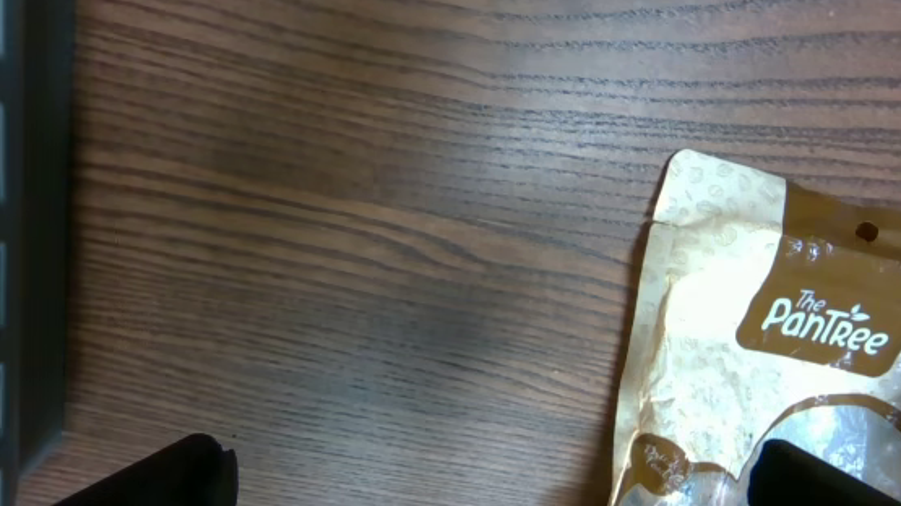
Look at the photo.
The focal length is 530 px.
the tan PanTree pouch left-right relation to gripper ... Right.
